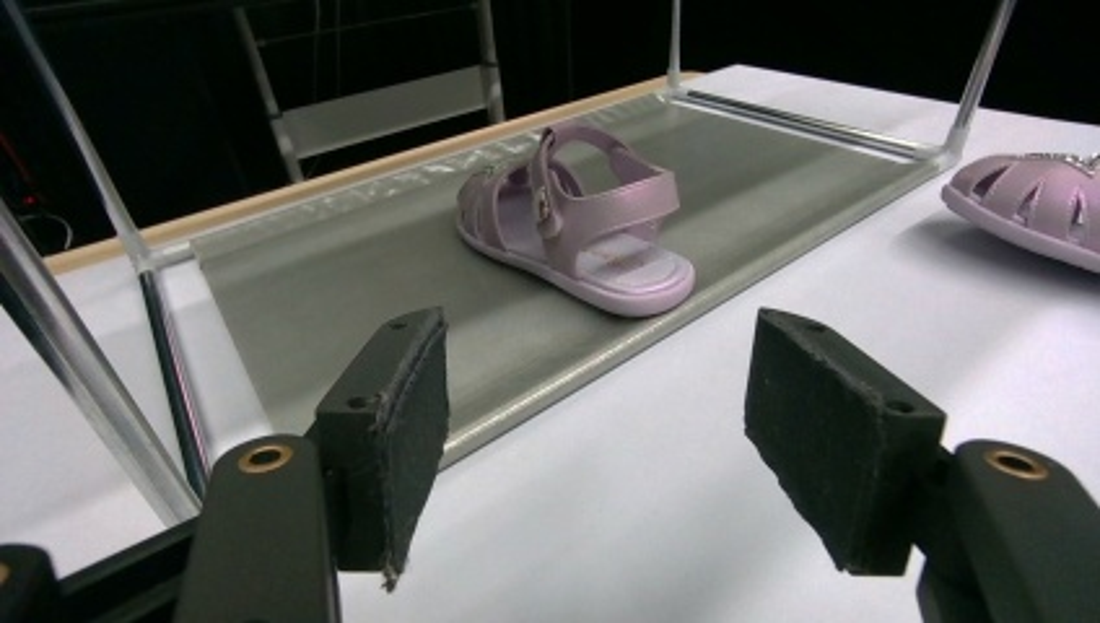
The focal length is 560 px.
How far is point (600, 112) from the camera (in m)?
0.521
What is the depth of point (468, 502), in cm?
19.7
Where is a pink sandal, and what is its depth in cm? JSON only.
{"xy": [566, 234], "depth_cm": 26.0}
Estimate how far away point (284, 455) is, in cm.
6.5
